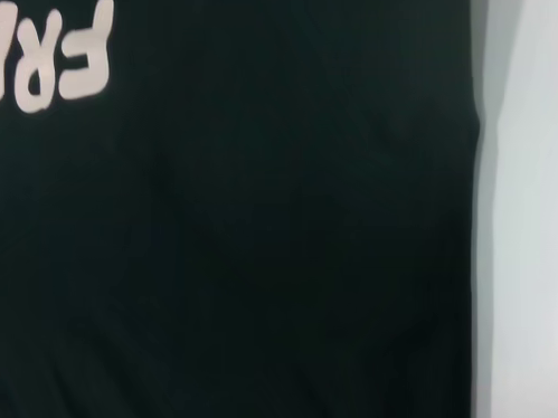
The picture puts the shirt located at (232, 246) at a depth of 0.261 m.
The distance from the camera to point (25, 157) comes out to 0.339 m.
The Euclidean distance from the shirt located at (232, 246) to point (63, 171) measures 0.109 m.
A straight line from point (8, 62) to point (479, 392) would be 0.285 m long.
Seen from the camera, point (8, 62) lies at a depth of 0.356 m.
Given point (273, 226) and point (479, 392), the farther one from the lens is point (273, 226).
